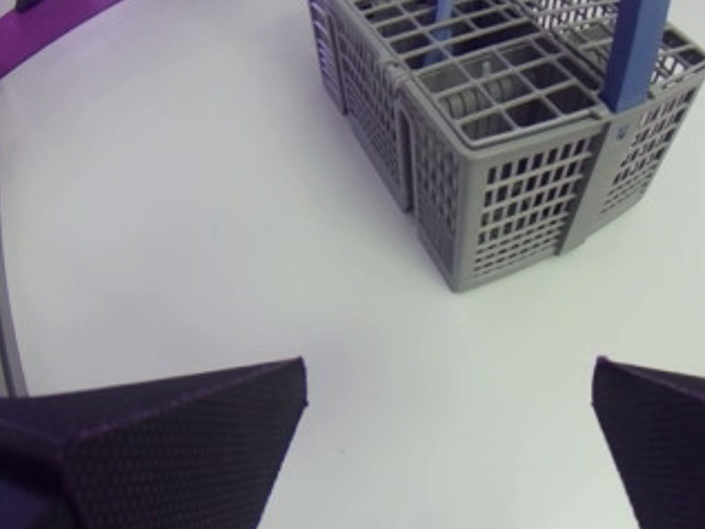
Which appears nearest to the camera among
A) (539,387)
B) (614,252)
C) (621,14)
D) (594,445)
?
(621,14)

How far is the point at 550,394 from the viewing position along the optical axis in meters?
0.238

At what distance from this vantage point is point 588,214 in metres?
0.242

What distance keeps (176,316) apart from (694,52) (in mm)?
319

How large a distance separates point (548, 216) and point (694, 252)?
0.122m

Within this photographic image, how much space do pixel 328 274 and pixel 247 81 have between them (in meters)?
0.200

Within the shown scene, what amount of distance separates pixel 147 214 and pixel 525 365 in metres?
0.265

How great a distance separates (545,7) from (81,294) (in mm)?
330

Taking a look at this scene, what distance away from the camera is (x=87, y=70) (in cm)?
45.4

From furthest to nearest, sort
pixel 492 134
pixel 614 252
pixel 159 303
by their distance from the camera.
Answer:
1. pixel 159 303
2. pixel 614 252
3. pixel 492 134

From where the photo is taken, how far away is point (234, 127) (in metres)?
0.367

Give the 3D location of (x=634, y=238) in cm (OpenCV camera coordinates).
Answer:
(17.1, -1.5, 27.4)

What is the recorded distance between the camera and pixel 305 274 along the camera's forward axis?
11.60 inches

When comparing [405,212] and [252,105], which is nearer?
[405,212]

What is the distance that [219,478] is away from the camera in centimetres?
7.6

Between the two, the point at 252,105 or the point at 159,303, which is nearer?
the point at 159,303

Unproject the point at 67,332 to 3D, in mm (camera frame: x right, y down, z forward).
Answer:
(-193, 46, 299)

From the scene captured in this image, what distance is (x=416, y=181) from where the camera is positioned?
24.9 cm

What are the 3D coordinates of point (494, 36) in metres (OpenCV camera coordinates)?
(0.062, -0.104, 0.207)

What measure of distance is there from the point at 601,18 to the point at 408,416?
0.220m

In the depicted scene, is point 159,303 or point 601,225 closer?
point 601,225

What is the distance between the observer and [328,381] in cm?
26.0

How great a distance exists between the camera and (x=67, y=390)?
278 millimetres
